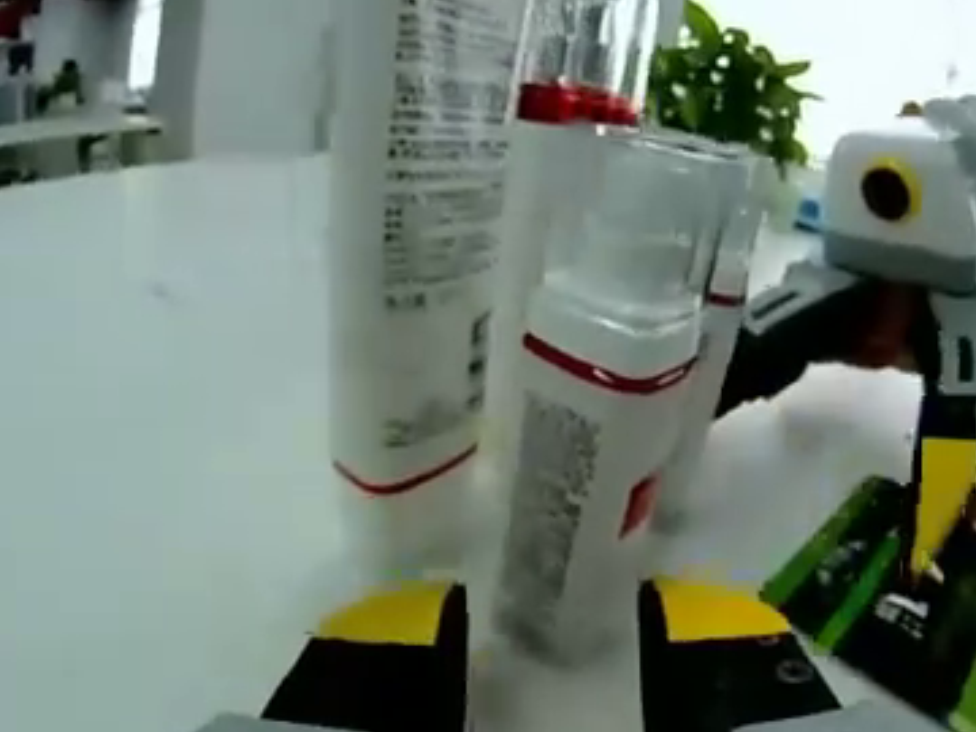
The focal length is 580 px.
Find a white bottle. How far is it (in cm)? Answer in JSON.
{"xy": [614, 313], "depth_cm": 9.4}
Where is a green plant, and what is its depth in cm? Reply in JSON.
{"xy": [717, 85], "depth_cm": 88.1}
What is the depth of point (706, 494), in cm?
20.1
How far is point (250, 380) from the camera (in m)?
0.226
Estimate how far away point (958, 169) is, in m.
0.177
